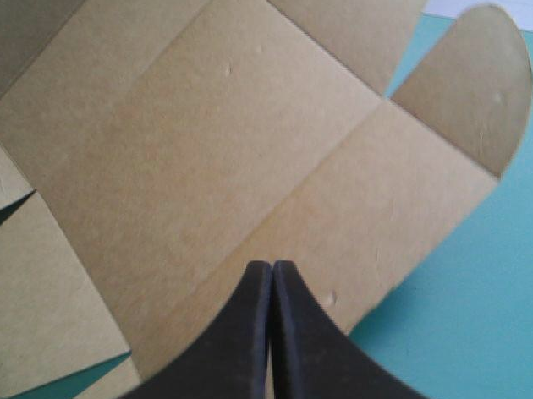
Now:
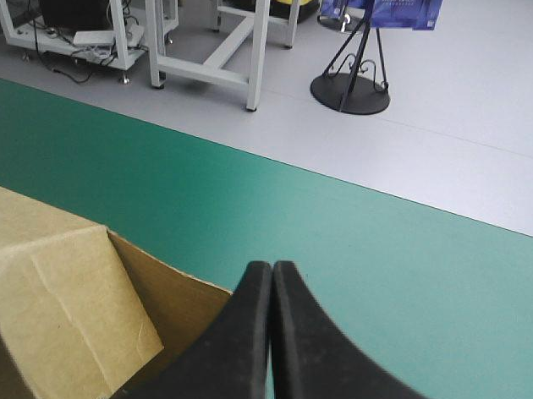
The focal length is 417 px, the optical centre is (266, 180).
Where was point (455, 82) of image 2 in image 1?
out of view
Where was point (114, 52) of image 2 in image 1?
out of view
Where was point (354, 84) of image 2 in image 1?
out of view
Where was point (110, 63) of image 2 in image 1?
out of view
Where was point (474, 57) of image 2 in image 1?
out of view
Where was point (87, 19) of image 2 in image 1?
out of view
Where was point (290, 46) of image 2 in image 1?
out of view
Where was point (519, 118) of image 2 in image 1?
out of view
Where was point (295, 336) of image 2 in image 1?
on the gripper
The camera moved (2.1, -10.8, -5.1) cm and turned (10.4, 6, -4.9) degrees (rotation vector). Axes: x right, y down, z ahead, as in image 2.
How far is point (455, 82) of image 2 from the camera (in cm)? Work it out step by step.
Same point in image 1: out of view, so can't triangulate
Depth by eye ≈ 291.3 cm
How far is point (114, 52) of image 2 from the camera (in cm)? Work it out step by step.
Same point in image 1: out of view, so can't triangulate
Depth by eye ≈ 249.2 cm
